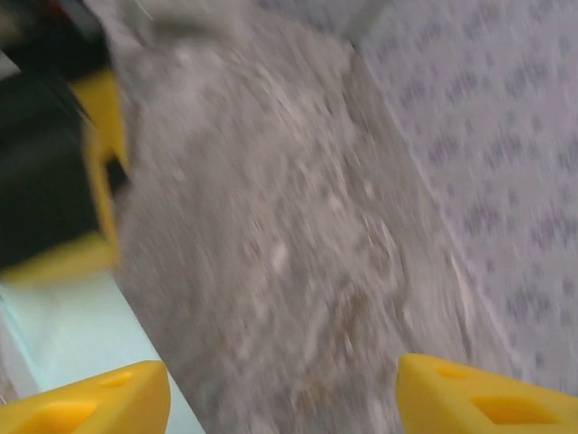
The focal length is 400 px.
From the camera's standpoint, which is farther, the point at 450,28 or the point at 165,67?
the point at 450,28

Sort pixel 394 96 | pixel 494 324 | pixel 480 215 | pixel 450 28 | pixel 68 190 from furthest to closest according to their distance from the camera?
pixel 394 96
pixel 450 28
pixel 480 215
pixel 494 324
pixel 68 190

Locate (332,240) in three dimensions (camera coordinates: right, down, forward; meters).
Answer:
(0.043, 0.024, 0.397)

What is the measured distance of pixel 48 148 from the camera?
0.106m

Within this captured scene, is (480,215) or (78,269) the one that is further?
(480,215)

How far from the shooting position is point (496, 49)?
0.513m

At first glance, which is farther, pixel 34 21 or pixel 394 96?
pixel 394 96

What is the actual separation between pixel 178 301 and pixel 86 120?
0.604ft

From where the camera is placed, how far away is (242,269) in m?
0.323

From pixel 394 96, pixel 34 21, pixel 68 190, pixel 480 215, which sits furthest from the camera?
pixel 394 96

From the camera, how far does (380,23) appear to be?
2.303ft

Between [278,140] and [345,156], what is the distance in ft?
0.312

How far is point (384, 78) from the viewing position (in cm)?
68.0

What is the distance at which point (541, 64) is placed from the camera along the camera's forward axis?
465 mm

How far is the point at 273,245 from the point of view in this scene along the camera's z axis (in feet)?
1.165

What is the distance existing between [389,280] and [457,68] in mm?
340

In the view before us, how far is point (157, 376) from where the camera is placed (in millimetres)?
85

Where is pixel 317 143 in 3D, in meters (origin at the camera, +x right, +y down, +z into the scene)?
(0.034, -0.088, 0.479)

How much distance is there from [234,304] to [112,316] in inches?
6.08

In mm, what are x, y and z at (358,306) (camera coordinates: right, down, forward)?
(64, 83, 365)

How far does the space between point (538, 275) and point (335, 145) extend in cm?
27.4

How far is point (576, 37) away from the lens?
43.8cm

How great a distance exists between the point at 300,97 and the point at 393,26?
277 mm
